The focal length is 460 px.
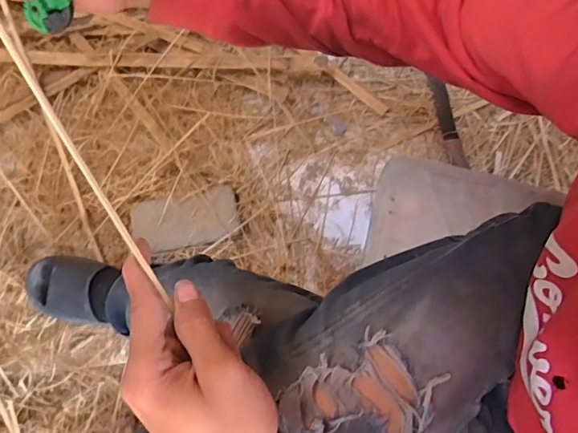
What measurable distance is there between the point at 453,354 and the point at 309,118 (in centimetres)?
68.9

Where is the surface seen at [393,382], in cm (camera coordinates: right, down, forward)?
(7.9, 12.5, 34.8)

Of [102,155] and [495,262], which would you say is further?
[102,155]

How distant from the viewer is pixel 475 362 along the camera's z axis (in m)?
0.387

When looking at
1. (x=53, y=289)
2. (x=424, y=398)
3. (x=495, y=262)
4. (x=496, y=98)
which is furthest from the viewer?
(x=53, y=289)

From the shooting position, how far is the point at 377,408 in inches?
13.23

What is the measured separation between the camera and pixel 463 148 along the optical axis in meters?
0.971

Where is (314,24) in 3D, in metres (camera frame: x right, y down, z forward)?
(0.021, -0.156, 0.376)

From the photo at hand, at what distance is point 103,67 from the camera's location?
3.210 ft

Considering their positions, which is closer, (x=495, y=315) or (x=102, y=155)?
(x=495, y=315)

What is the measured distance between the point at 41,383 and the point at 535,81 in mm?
954

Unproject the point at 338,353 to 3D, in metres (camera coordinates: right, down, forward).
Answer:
(0.037, 0.103, 0.348)

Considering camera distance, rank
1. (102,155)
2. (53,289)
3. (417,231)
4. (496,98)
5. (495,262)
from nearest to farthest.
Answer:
(496,98) < (495,262) < (417,231) < (53,289) < (102,155)

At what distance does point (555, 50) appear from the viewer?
11.60 inches

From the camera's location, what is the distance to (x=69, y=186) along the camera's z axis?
0.968 meters

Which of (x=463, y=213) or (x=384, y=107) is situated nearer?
(x=463, y=213)

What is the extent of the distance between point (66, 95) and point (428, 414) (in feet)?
3.217

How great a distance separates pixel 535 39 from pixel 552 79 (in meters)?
0.030

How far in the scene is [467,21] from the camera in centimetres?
34.4

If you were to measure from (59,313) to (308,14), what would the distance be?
0.749m

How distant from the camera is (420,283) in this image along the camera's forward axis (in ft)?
1.319

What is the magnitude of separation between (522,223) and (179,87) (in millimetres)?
757

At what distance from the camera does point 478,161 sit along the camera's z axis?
96.2 cm
